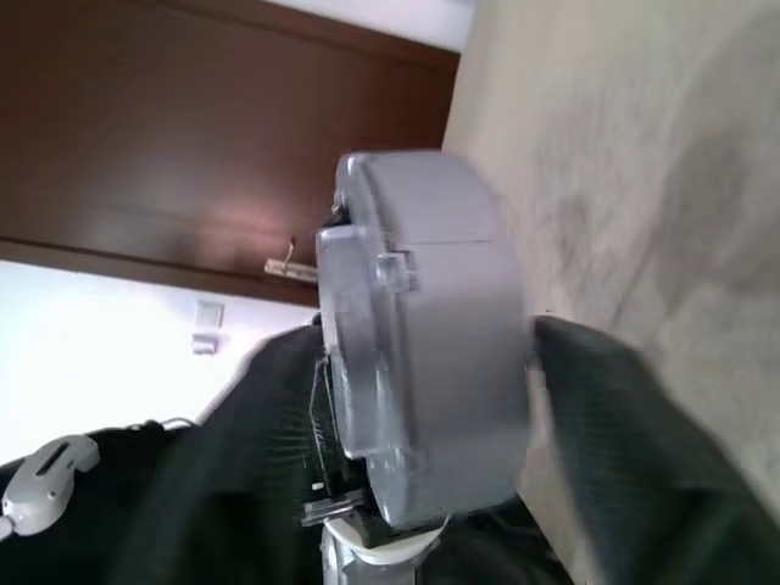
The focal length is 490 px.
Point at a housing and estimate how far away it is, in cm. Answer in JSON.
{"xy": [428, 341], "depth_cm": 9.1}
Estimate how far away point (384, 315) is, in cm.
9.3
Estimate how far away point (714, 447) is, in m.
0.07
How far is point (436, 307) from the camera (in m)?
0.09
